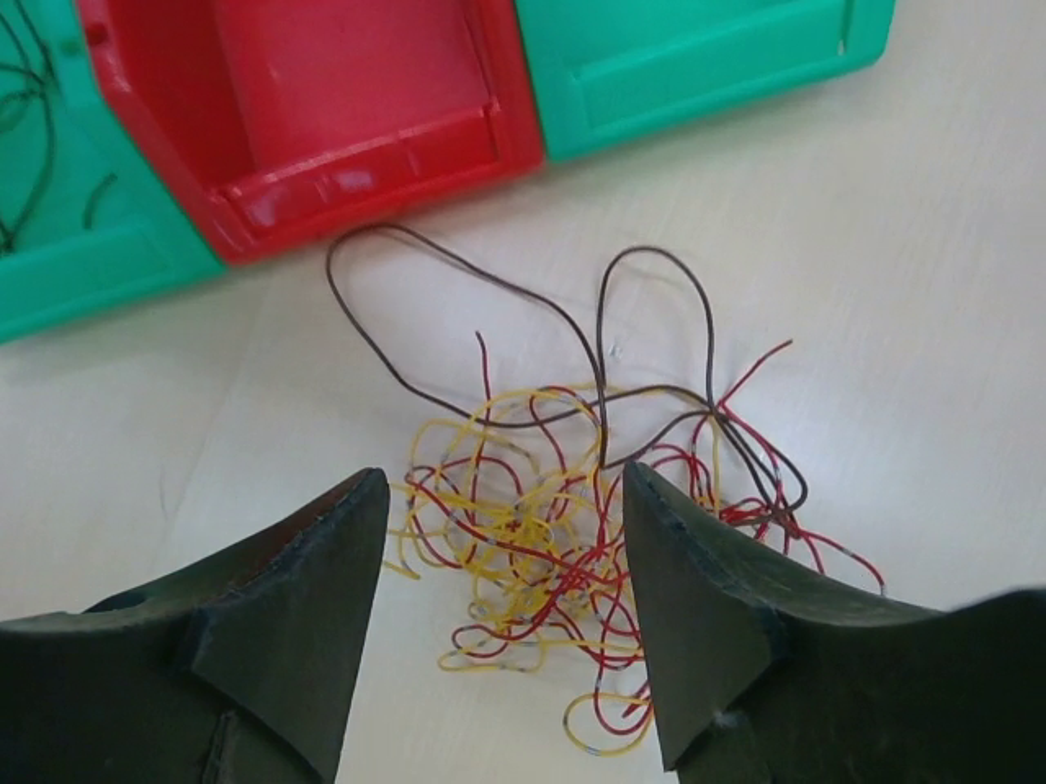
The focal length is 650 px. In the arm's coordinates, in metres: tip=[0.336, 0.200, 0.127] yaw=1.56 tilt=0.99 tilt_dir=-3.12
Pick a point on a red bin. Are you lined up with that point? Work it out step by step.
Red bin: pixel (296, 121)
Spot straight below the gripper: (528, 475)
Gap right in the picture ≈ -0.094 m
Gap up in the picture ≈ 0.146 m
Picture right, in the arm's axes = (cos(yaw), sin(yaw)) = (cos(1.56), sin(1.56)) = (0.011, 1.000)
Picture up, in the arm's axes = (-sin(yaw), cos(yaw)) = (-1.000, 0.011)
Move = gap right × picture right + gap up × picture up = -0.094 × (0.011, 1.000) + 0.146 × (-1.000, 0.011) = (-0.147, -0.092) m
New position = tip + move = (0.336, 0.200) + (-0.147, -0.092) = (0.189, 0.108) m
Length of the move = √((-0.147)² + (-0.092)²) = 0.173 m
Lined up (within 0.02 m)? 0.173 ≥ 0.02, so no
